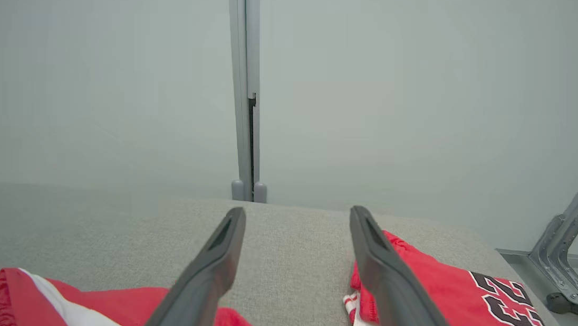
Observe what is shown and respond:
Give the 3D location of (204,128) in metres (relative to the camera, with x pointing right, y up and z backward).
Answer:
(-0.243, 0.096, -0.764)

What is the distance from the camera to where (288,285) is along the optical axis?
29.2 centimetres

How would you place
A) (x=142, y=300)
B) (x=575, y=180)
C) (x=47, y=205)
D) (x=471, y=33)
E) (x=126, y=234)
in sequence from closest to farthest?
1. (x=142, y=300)
2. (x=126, y=234)
3. (x=47, y=205)
4. (x=471, y=33)
5. (x=575, y=180)

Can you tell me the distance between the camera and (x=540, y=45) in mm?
595

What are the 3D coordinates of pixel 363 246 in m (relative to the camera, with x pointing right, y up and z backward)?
(0.025, -0.028, -0.084)

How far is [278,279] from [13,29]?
0.98 meters

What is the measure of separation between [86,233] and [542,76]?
0.98 metres

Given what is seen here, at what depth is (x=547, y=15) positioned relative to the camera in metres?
0.57

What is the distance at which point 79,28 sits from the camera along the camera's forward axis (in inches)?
27.32

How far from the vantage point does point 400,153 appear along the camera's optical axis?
72.9 cm

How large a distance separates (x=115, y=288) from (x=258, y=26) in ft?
1.99

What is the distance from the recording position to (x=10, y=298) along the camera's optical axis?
0.17 metres

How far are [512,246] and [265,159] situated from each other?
856 mm

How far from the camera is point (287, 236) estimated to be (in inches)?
14.97

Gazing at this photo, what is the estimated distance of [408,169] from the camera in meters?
0.74

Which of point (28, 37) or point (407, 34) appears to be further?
point (28, 37)

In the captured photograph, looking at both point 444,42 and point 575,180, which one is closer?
point 444,42

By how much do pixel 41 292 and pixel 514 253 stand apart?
115.1cm

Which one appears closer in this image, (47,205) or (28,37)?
(47,205)

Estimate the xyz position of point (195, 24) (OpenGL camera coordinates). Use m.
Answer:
(-0.225, 0.331, -0.665)

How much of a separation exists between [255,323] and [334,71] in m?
0.59

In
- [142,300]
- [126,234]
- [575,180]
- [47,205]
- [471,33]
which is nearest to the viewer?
[142,300]

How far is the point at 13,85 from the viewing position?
77.0cm
